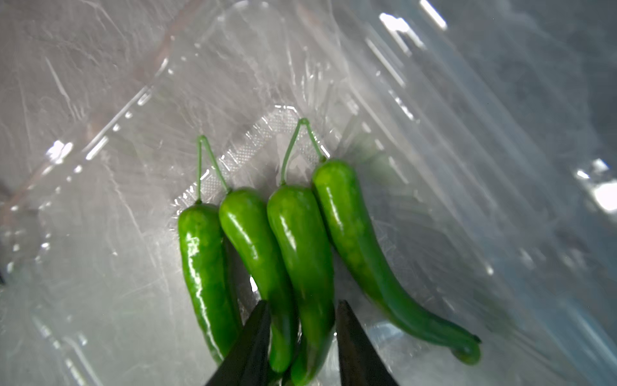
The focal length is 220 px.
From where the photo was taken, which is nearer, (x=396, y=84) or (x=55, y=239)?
(x=396, y=84)

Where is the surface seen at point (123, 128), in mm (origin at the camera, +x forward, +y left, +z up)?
(128, 113, 37)

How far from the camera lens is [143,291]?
0.130 metres

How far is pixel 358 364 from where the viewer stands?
0.063 m

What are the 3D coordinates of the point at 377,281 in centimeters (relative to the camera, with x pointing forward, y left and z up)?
(10.2, -3.2, -3.8)

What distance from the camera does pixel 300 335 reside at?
11.3 centimetres

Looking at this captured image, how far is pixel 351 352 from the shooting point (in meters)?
0.069

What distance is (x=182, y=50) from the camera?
0.401 feet

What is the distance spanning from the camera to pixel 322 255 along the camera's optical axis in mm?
103

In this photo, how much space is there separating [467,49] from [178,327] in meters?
0.210

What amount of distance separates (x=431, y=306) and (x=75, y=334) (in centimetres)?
21.6

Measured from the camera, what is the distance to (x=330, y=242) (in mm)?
111

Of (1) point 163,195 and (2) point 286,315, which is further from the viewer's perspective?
(1) point 163,195

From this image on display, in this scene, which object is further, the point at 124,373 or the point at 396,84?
the point at 124,373

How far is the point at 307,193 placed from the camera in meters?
0.103

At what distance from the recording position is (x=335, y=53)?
11.3 cm

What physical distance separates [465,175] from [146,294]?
18.8 cm

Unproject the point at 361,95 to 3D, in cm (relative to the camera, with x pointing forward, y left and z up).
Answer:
(11.3, -2.7, 4.7)

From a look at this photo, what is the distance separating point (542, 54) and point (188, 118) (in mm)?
181

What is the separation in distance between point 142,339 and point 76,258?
0.212ft

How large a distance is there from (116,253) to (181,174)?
6.3 centimetres
